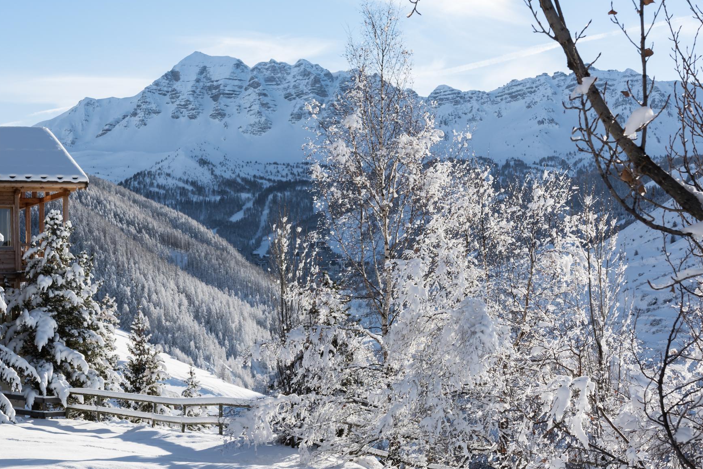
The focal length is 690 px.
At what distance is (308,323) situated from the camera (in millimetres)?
12639

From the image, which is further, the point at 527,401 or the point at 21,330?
the point at 21,330

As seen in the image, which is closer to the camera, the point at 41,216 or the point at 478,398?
the point at 478,398

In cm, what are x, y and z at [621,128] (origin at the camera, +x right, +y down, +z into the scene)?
(89, -35, 226)

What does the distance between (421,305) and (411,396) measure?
4.72 ft

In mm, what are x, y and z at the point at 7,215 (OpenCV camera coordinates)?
(-9449, -499, 19535)

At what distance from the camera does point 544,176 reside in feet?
49.7

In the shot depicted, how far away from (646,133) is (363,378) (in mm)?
10196

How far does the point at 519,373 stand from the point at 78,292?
11.9 metres

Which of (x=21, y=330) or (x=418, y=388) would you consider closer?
(x=418, y=388)

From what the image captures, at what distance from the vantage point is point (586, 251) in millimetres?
13440

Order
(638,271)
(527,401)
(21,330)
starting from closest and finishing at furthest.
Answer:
(527,401), (21,330), (638,271)

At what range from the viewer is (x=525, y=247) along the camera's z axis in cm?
1412

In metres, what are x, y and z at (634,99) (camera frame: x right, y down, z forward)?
(0.97, -0.46, 2.35)

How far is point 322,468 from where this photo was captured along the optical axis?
39.4 feet

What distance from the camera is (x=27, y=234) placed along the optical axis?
62.9 feet

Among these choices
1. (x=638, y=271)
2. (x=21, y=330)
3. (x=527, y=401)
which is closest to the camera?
(x=527, y=401)

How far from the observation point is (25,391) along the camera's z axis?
1617 centimetres

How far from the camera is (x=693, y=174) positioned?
2676 mm

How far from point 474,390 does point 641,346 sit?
12.2 metres

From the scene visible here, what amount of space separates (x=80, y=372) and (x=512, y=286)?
37.1 feet

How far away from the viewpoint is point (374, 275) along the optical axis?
13.6 m

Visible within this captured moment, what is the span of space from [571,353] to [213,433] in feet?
29.4
